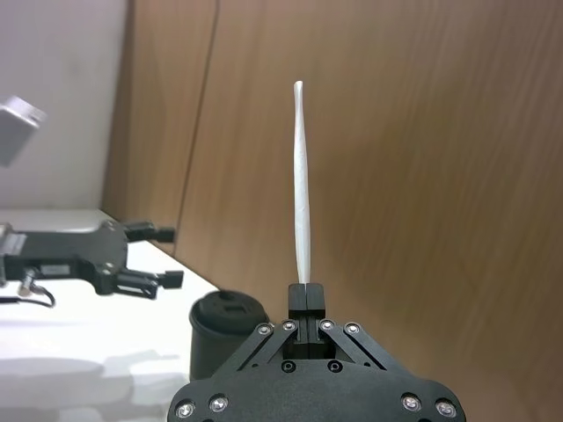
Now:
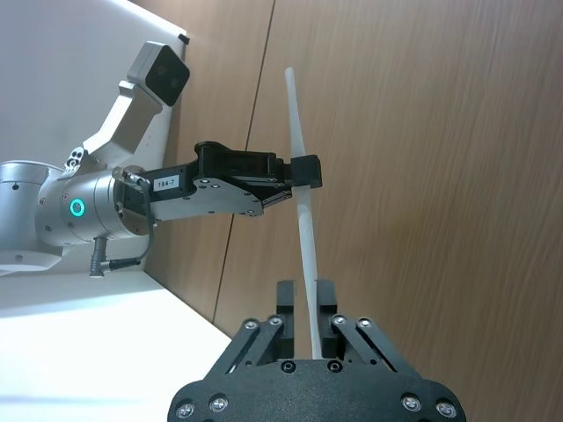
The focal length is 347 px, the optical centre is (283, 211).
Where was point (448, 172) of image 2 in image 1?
[414, 91]
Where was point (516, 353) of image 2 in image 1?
[465, 267]
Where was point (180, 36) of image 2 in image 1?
out of view
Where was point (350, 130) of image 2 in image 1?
[317, 49]
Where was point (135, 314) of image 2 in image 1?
hidden
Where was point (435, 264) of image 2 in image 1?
[396, 185]
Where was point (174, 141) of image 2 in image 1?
[129, 67]
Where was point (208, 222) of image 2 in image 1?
[167, 154]
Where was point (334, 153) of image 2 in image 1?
[300, 74]
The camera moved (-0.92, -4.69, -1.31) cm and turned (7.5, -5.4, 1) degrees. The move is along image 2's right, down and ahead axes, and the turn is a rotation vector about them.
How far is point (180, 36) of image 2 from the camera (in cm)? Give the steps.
Same point in image 1: out of view, so can't triangulate
Depth by eye: about 90.5 cm
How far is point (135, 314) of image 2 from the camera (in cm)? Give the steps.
Same point in image 1: hidden, so can't triangulate
Depth by eye: about 70.6 cm
